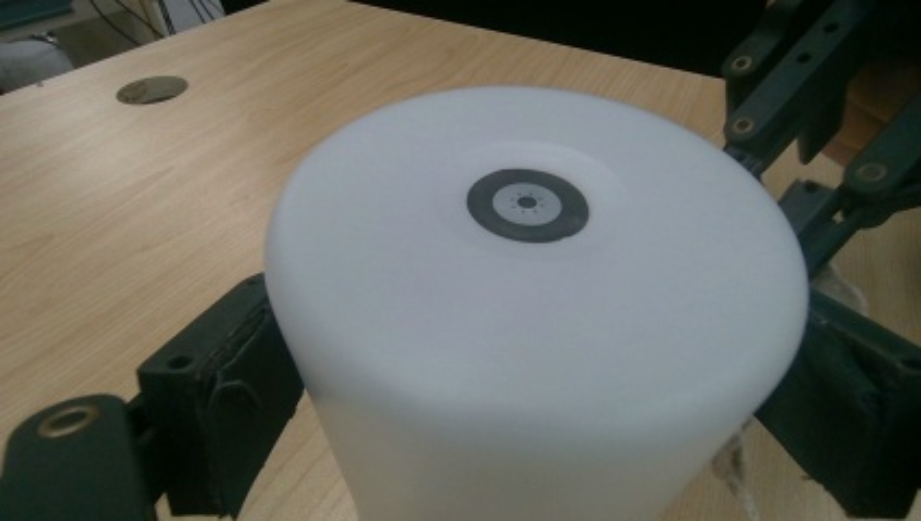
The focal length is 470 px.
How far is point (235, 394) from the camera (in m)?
0.068
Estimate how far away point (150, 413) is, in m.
0.063
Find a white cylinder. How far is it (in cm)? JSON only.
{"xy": [535, 274], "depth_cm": 5.6}
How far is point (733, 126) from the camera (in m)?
0.132
